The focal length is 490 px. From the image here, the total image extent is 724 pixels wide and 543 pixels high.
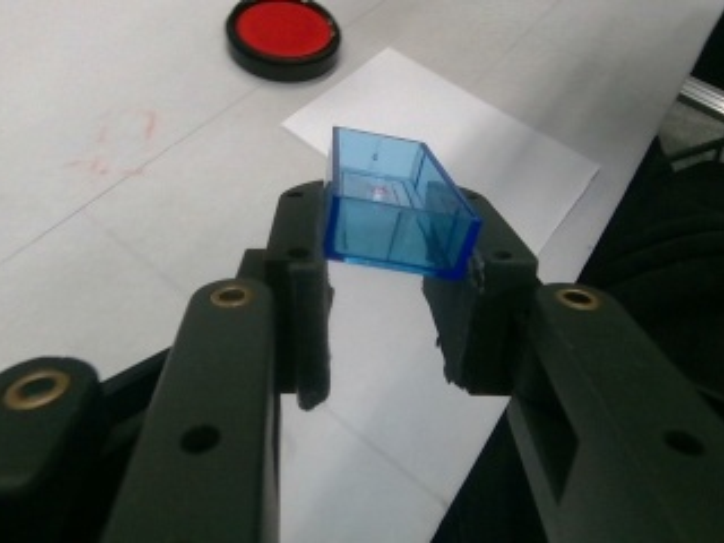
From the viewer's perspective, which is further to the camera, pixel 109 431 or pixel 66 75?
pixel 66 75

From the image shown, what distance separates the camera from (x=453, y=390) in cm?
20.3

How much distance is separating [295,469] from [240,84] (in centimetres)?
20.9

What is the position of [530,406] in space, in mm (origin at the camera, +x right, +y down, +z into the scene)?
(28, 23, 84)

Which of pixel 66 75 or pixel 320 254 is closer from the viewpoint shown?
pixel 320 254

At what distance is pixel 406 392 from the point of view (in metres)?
0.199

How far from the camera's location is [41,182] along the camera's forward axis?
222 millimetres

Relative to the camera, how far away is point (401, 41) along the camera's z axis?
32.1 centimetres

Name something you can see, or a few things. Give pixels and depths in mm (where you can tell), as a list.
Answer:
- sheet (476,145): 281 mm
- cap (397,204)

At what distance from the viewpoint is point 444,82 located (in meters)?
0.306

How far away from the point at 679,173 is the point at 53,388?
0.372 meters

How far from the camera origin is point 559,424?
0.079 metres

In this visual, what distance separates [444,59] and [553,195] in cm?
11.8

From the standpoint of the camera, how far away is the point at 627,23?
0.379m

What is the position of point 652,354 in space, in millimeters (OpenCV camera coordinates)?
(40, 11, 69)

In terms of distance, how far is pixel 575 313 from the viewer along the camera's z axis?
7.8 cm

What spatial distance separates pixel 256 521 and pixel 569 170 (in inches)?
11.03

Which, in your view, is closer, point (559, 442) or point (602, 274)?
point (559, 442)
